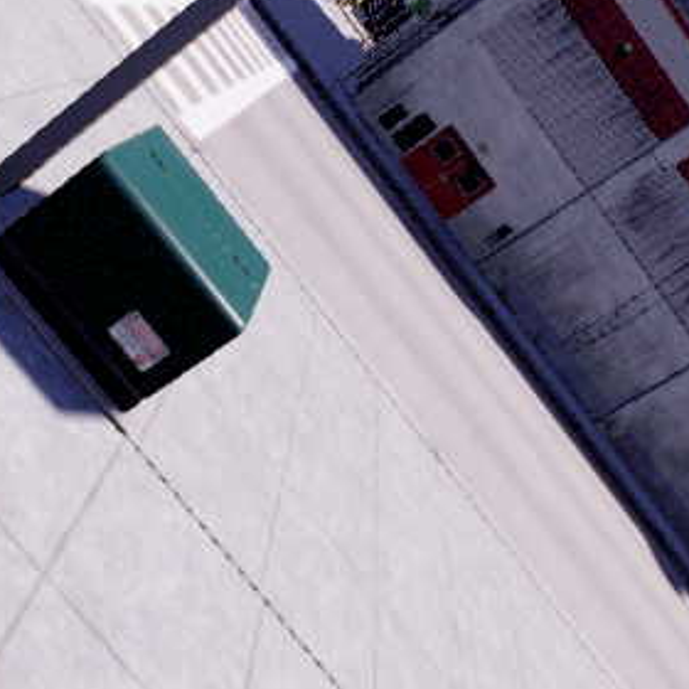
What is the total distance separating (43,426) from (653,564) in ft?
77.9

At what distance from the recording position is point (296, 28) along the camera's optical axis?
26742 mm

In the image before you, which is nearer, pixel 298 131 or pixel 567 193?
pixel 298 131

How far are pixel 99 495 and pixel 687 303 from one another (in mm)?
30262

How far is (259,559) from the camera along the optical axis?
566cm

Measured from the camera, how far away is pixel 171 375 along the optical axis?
16.1 feet

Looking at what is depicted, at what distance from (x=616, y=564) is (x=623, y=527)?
16.5ft

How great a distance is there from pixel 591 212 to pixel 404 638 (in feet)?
82.9

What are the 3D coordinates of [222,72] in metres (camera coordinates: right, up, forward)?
(-2.31, 5.18, 14.11)

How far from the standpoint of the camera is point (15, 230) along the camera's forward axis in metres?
4.58

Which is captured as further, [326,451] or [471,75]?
[471,75]

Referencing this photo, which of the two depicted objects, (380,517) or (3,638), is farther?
(380,517)

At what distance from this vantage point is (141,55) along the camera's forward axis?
466 centimetres

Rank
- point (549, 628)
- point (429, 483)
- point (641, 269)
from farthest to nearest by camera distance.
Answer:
point (641, 269), point (549, 628), point (429, 483)

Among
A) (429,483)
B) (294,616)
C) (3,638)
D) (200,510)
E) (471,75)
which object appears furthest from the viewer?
(471,75)

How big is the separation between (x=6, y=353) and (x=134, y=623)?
160cm

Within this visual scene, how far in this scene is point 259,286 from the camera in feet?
17.8

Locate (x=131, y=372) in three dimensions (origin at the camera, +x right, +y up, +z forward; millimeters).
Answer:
(-1336, -145, 4928)

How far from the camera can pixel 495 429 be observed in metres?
16.7

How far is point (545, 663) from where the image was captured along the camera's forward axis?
9.90 metres

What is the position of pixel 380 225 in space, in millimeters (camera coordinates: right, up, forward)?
(836, 3021, 19161)

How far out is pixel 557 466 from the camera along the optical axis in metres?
20.6

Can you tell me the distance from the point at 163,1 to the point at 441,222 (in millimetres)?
17383
